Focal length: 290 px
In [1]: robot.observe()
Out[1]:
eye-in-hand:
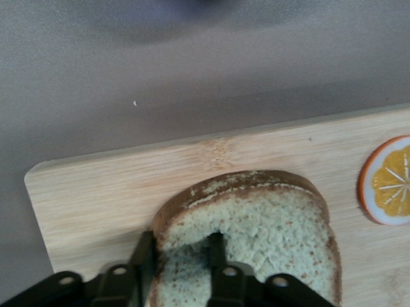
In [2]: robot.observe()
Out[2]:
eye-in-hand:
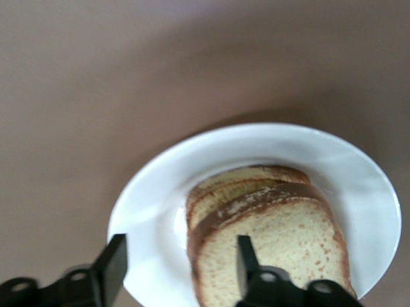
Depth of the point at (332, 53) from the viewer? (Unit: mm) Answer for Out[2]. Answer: 193 mm.
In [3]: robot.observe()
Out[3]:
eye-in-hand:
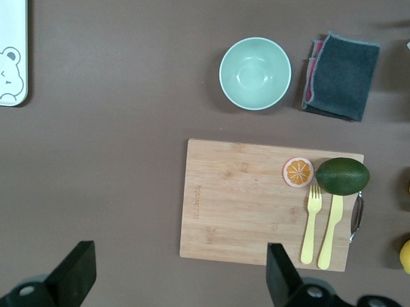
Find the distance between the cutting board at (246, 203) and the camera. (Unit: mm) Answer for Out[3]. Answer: 567 mm.
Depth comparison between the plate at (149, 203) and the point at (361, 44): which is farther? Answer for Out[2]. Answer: The plate at (149, 203).
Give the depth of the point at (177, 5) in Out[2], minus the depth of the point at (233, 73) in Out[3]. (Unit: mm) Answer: -341 mm.
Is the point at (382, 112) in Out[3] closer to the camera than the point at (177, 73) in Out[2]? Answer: No.
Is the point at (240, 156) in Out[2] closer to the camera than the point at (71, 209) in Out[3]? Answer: Yes.
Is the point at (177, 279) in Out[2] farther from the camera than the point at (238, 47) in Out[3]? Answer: No.
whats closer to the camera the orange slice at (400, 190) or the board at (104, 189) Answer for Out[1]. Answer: The board.
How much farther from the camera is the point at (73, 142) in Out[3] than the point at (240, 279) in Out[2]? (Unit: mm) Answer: 439 mm.
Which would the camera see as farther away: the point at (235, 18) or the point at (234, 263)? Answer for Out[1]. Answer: The point at (235, 18).
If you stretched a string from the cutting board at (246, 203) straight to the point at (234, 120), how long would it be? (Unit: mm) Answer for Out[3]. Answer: 161 mm.
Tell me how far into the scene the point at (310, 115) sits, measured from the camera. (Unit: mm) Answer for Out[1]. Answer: 175 mm.
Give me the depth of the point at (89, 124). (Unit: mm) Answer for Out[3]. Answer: 567 mm.
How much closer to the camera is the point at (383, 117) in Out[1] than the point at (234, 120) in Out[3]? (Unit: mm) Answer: 387 mm.
